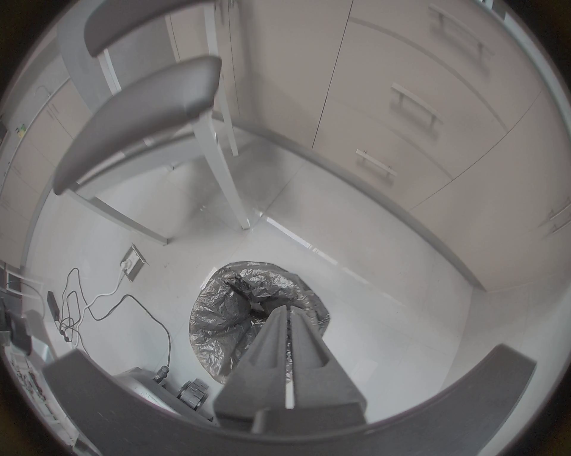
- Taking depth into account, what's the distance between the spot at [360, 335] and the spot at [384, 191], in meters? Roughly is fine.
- Roughly 0.54 m
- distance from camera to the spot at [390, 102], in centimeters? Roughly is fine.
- Roughly 27 cm
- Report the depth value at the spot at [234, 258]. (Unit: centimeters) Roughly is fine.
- Roughly 51 cm
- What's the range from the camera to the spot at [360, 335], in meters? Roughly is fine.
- Roughly 0.45 m
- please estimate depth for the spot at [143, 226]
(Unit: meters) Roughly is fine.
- Roughly 0.38 m
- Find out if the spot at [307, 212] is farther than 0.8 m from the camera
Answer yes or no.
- No
